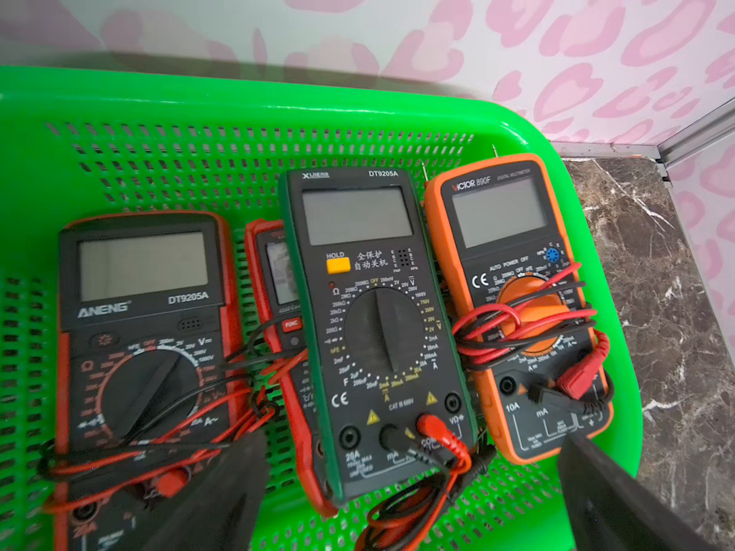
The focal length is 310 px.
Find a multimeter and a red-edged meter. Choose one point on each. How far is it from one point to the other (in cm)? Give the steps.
Multimeter: at (387, 373), depth ≈ 15.9 cm
Red-edged meter: at (148, 305), depth ≈ 18.0 cm
Difference in the image plane ≈ 14.4 cm
Depth difference = 18.0 − 15.9 = 2.1 cm
Total distance = √(difference in the image plane² + depth difference²) = √(14.4² + 2.1²) = 14.6 cm
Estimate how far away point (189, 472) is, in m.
0.161
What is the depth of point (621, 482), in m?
0.073
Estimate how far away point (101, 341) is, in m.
0.168
